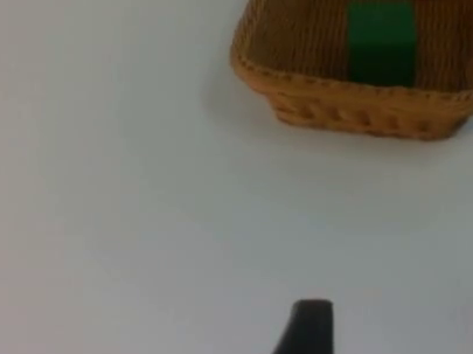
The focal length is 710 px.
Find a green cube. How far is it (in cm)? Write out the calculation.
Position in the image: (381, 26)
Edges: (348, 43), (416, 43)
Size in the image = 416 - 348 = 68 px
Physical size ≈ 4.7 cm
Distance = focal length · physical size / size in the image = 710 · 4.7 / 68 = 49.1 cm
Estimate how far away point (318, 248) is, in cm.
46.7
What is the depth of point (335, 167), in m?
0.511
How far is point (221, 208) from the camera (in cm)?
48.9
